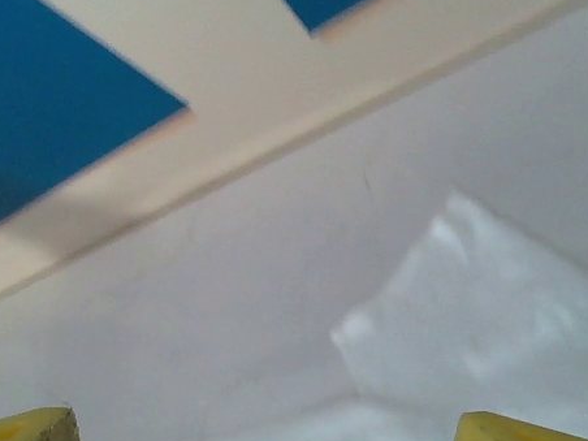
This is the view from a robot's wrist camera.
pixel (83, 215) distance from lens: 58.4 cm.
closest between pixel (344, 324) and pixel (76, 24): Pixel (76, 24).
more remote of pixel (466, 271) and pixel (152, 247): Pixel (152, 247).
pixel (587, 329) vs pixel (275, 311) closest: Pixel (587, 329).
